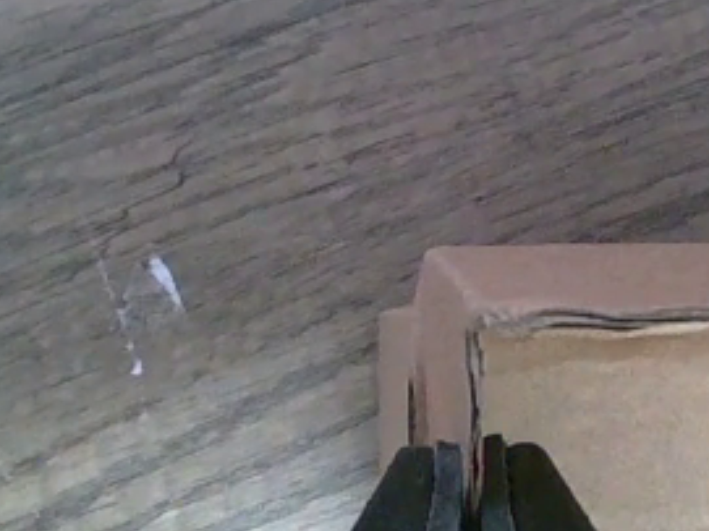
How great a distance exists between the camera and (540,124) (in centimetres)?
21.3

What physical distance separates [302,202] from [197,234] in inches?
0.86

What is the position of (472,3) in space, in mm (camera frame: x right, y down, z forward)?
(25, -56, 215)

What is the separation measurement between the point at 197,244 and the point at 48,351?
35mm

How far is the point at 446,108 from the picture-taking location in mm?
213

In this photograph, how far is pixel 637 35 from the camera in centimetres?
21.4

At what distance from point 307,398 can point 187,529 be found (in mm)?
33

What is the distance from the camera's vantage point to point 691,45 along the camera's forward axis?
0.21 metres

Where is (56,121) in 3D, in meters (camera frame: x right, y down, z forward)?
(-0.060, -0.030, 0.213)

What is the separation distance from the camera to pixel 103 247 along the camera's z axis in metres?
0.21

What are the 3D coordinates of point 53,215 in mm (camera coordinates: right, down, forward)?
(-60, -10, 212)

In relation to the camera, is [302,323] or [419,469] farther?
[302,323]

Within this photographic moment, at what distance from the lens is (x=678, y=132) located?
21.3 cm

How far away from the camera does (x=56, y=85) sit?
0.21 meters

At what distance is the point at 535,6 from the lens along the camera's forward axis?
0.21m

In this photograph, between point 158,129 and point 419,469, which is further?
point 158,129

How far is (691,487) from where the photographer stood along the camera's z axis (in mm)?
189

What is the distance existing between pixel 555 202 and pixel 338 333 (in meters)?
0.05

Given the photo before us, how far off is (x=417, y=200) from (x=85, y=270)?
6.8 centimetres

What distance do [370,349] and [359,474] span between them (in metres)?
0.02
